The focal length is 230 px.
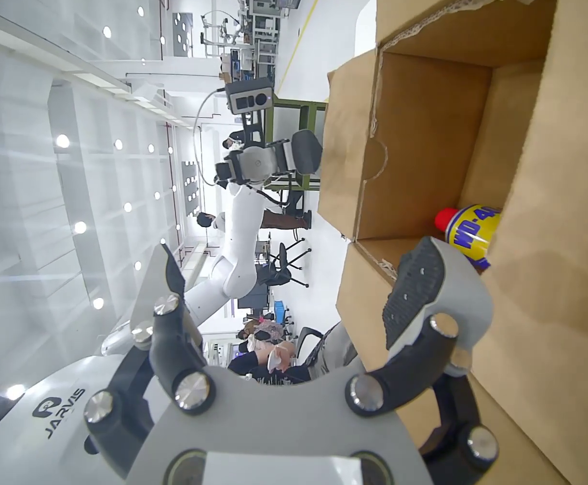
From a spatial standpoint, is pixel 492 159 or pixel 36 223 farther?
pixel 36 223

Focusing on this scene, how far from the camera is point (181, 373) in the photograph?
0.063 m

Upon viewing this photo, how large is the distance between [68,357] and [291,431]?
6223mm

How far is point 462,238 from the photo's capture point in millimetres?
245

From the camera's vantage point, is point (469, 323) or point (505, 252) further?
point (505, 252)

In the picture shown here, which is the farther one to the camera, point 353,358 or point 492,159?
point 353,358

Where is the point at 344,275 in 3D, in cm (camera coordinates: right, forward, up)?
(7.4, 34.8, -4.9)

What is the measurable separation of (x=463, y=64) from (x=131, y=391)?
38.2cm

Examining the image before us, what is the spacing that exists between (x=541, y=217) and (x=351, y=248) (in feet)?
0.760

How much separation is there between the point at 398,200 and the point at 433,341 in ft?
0.861

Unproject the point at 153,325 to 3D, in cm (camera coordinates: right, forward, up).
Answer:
(-4.7, 7.6, -2.8)

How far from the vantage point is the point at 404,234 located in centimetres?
32.1

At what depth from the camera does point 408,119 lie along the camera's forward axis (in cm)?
25.5

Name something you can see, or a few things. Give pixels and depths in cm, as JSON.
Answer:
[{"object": "can", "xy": [472, 229], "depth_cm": 23.6}]

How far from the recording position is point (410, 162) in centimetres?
27.6

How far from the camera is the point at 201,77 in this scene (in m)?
5.283

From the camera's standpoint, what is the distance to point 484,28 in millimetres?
159

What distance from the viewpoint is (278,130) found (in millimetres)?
1839
